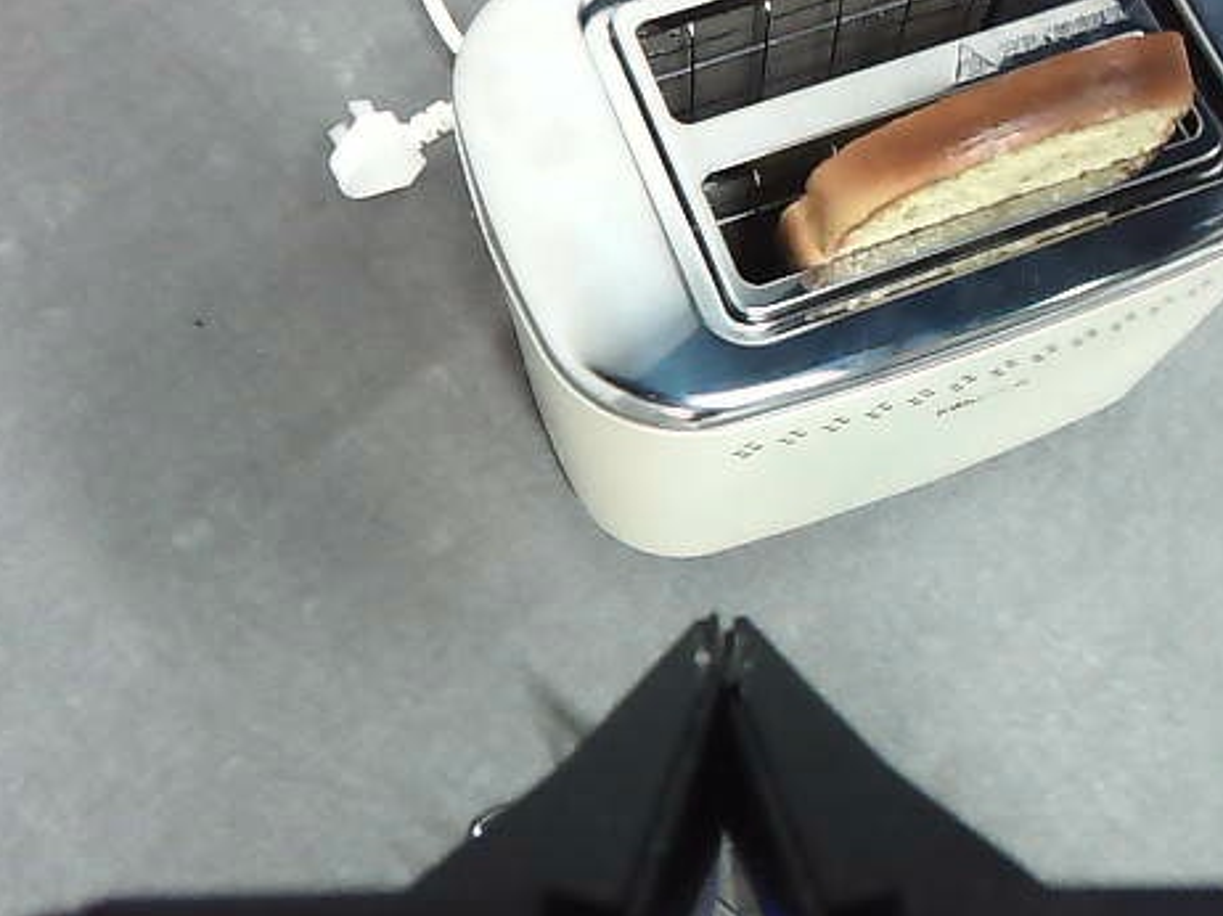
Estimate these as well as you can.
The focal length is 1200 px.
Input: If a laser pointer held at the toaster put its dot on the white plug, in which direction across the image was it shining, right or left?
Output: Left
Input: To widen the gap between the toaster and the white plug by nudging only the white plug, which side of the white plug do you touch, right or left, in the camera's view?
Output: Right
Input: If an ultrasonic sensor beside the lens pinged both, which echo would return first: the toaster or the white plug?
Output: The toaster
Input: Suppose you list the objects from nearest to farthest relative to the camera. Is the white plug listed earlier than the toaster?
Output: No
